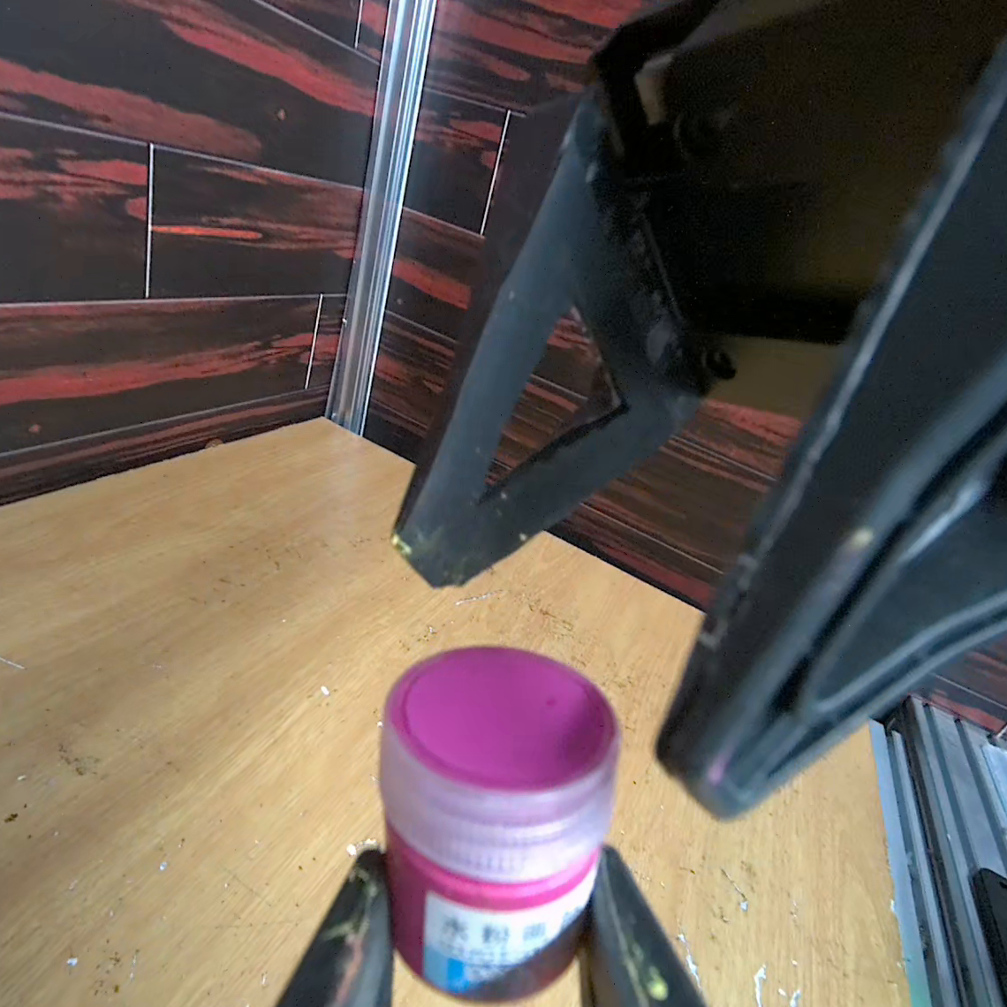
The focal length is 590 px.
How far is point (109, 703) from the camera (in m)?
0.349
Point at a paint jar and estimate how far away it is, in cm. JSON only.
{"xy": [493, 907], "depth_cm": 7.3}
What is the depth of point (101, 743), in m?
0.328
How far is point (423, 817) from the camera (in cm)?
7.2
